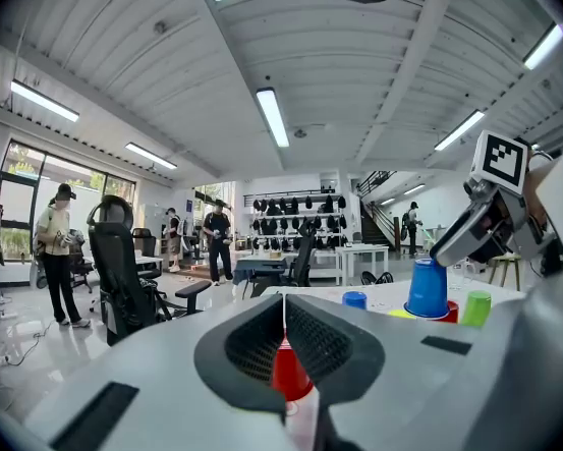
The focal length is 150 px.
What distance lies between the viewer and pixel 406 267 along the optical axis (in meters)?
3.201

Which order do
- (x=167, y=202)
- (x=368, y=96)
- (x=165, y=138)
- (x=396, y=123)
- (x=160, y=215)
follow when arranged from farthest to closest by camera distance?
(x=167, y=202) > (x=160, y=215) > (x=165, y=138) > (x=396, y=123) > (x=368, y=96)

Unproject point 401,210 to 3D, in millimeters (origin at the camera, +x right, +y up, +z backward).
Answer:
(4065, 493, -4417)

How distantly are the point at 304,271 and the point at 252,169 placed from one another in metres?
3.470

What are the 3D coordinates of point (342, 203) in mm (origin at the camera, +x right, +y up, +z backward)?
(1266, 462, -3042)

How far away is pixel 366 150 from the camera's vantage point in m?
2.850

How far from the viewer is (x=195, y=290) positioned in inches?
28.83

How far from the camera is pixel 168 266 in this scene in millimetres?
3871

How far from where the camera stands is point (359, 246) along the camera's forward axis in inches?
103.41

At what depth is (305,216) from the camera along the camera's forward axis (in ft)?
10.418

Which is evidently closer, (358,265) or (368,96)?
(368,96)

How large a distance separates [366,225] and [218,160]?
473.0 centimetres

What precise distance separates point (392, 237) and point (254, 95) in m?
5.178

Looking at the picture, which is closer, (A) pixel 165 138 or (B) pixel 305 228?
(B) pixel 305 228

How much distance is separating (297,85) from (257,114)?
80.1 cm

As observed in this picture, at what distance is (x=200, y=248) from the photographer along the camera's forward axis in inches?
204.14

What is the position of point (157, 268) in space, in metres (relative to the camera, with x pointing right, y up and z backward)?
(-2.098, -0.738, -2.165)

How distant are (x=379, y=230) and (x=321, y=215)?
109.41 inches

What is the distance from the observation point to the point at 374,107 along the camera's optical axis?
1.783m

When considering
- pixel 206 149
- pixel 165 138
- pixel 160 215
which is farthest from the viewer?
pixel 160 215

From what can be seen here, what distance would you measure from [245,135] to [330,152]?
1.922m

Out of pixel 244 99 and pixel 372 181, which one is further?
pixel 372 181

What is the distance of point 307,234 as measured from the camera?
4.499 ft
